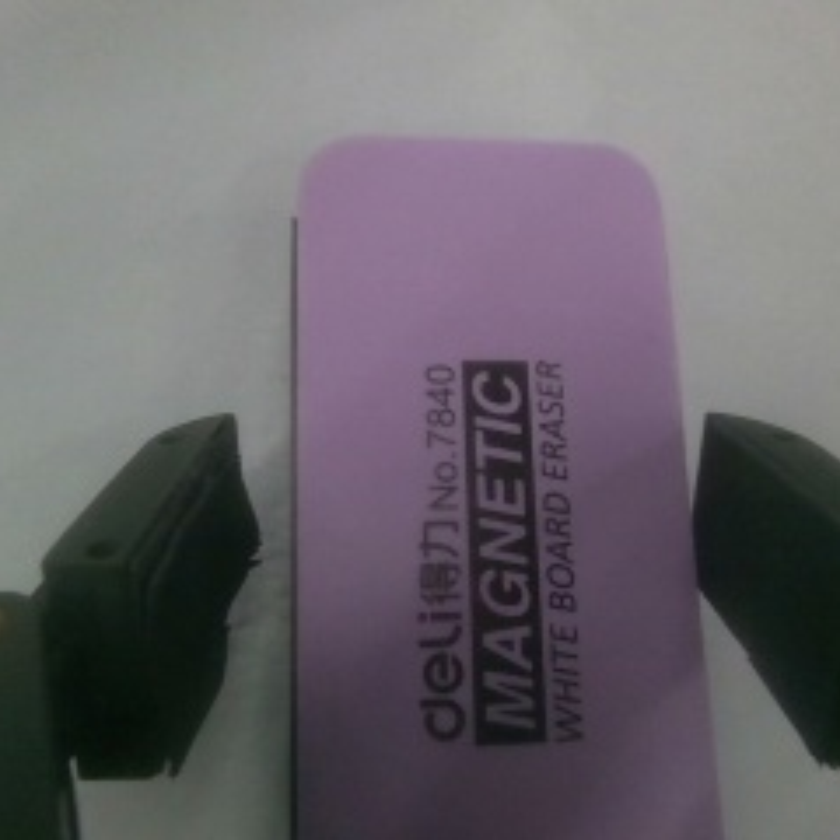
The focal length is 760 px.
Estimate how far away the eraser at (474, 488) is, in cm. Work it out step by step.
True size ≈ 4.5 cm
Endpoints: (296, 490), (685, 487)
Size in the image = √((685 - 296)² + (490 - 487)²) = 389 px
Distance from the camera = focal length · true size / size in the image = 760 · 4.5 / 389 = 8.8 cm
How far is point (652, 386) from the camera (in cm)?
9.9
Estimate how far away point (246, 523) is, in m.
0.102
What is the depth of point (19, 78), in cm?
12.7
